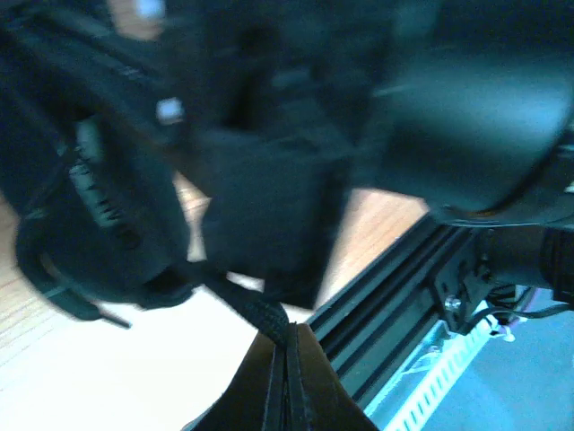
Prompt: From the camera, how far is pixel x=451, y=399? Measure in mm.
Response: 354 mm

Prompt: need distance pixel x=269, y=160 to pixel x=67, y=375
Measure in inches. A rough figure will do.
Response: 7 in

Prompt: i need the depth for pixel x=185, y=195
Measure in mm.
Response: 194 mm

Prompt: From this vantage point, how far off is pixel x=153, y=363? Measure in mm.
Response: 198 mm

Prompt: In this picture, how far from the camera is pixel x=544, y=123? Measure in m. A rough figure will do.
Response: 0.06 m

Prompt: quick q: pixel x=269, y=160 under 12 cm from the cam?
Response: yes

